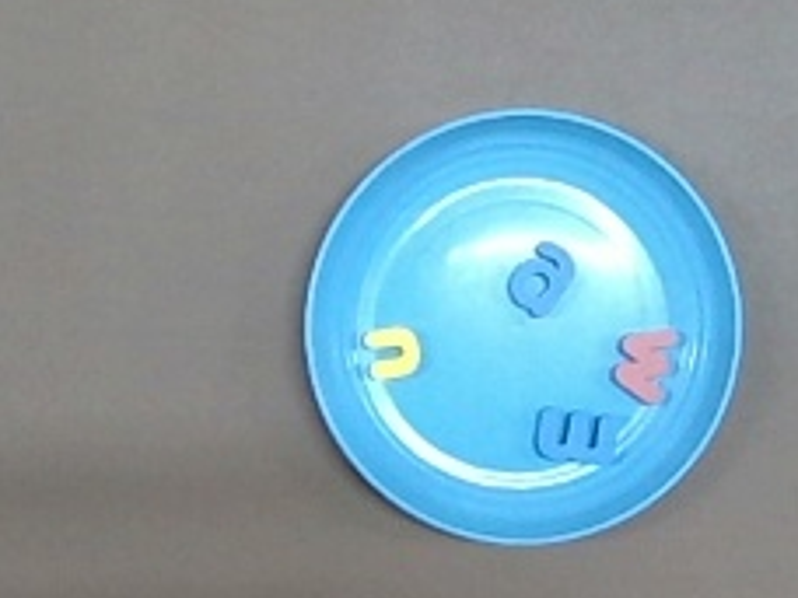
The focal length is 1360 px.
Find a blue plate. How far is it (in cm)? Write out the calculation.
Pixel: (519, 295)
Edges: (306, 328), (740, 328)
Apparent span = 740 - 306 = 434 px
True span ≈ 19.7 cm
Distance = focal length × true span / apparent span = 1360 × 19.7 / 434 = 61.7 cm
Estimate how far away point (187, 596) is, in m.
0.648
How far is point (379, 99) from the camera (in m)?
0.633
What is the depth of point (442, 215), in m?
0.628
